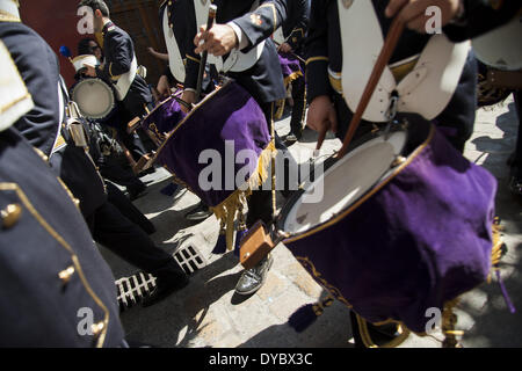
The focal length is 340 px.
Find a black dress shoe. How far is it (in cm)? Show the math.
Pixel: (164, 290)
Edge pixels: (142, 303), (187, 277)
Size in the image = √((187 − 142)² + (303 − 277)²) = 52 px
Real size ≈ 22.0 cm
Depth = focal length × real size ÷ size in the image = 340 × 22.0 ÷ 52 = 143.8 cm
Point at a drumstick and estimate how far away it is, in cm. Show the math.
Pixel: (374, 80)
Edge pixels: (339, 157), (399, 20)
Size in the image = √((399 − 339)² + (157 − 20)²) = 150 px
Real size ≈ 30.6 cm
Depth = focal length × real size ÷ size in the image = 340 × 30.6 ÷ 150 = 69.4 cm
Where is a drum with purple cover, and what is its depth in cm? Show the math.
Pixel: (394, 224)
Edge pixels: (295, 254), (494, 194)
Size in the image = √((494 − 295)² + (254 − 194)²) = 208 px
Real size ≈ 43.5 cm
Depth = focal length × real size ÷ size in the image = 340 × 43.5 ÷ 208 = 71.1 cm
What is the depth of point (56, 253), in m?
0.672
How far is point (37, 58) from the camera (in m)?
0.900
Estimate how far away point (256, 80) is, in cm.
129.2
